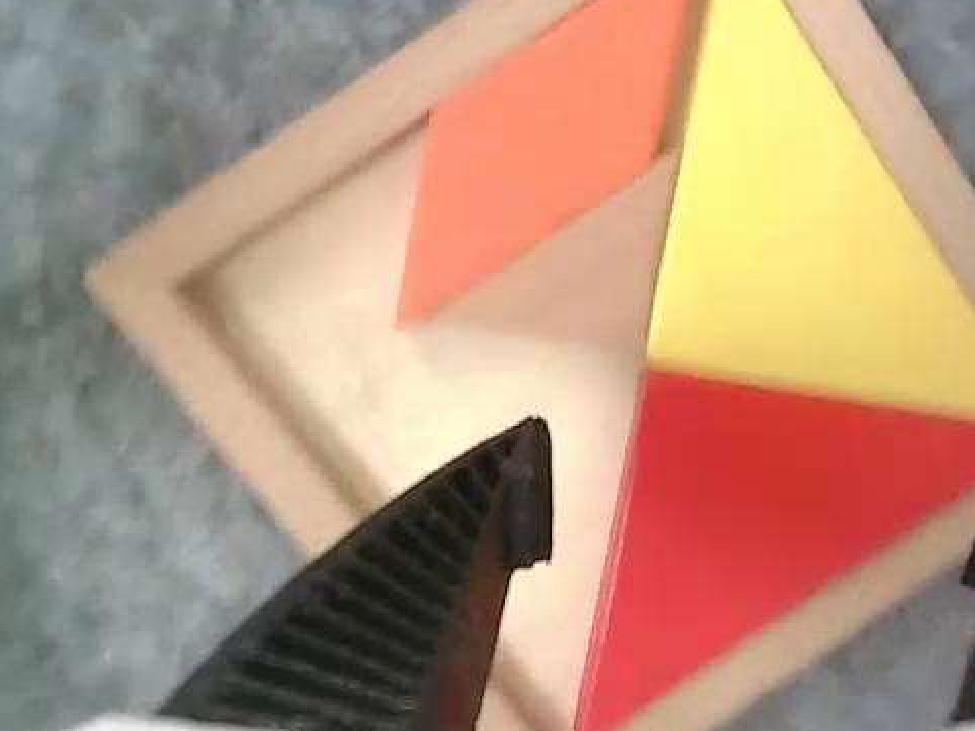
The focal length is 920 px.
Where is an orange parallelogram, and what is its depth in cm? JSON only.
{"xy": [550, 123], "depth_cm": 14.7}
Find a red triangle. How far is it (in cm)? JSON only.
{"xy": [764, 512], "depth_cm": 15.4}
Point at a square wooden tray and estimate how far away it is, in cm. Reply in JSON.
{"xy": [428, 80], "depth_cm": 14.5}
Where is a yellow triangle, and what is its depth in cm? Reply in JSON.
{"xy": [805, 225], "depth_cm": 15.0}
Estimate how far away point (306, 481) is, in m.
0.155
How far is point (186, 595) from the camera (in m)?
0.159
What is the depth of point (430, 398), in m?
0.155
